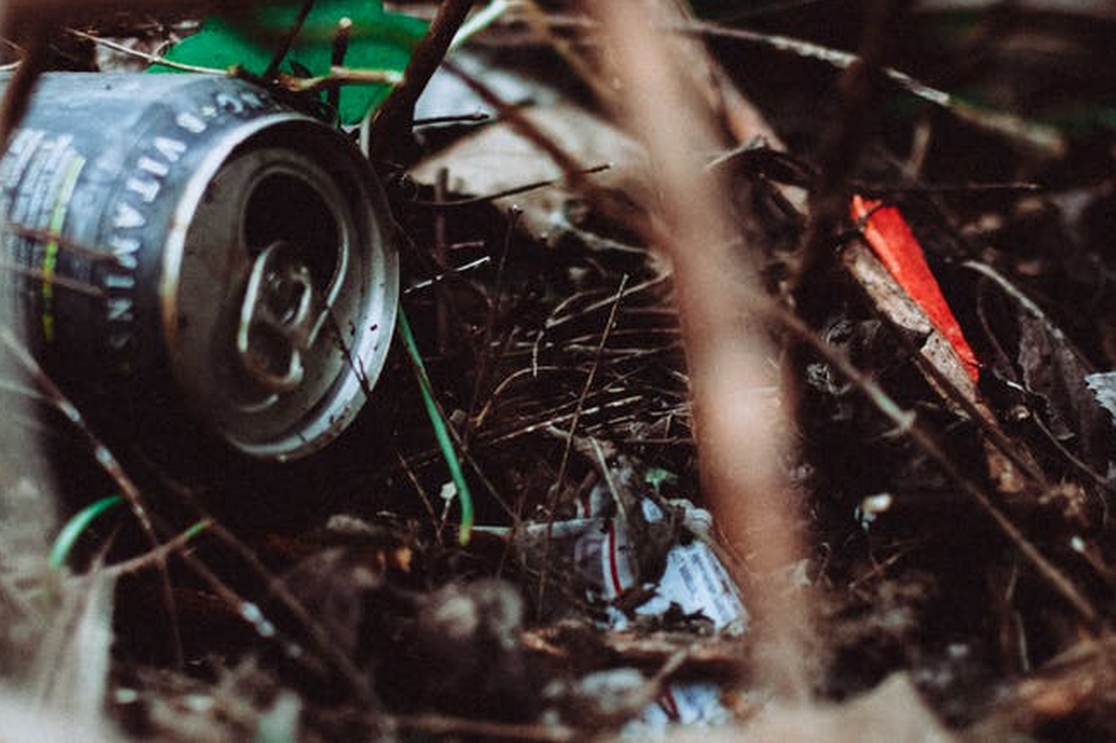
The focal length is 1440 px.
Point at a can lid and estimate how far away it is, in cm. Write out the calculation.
Location: (281, 284)
Opposite edges: (272, 454), (288, 116)
Span in pixels = sqrt((288 - 272)^2 + (454 - 116)^2) = 338 px
True span: about 5.5 cm
Depth = focal length * true span / span in pixels = 1440 * 5.5 / 338 = 23.4 cm
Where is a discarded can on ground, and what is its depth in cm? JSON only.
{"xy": [181, 246], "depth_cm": 21.0}
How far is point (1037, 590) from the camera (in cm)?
20.4
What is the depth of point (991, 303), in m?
0.29
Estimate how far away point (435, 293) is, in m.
0.28
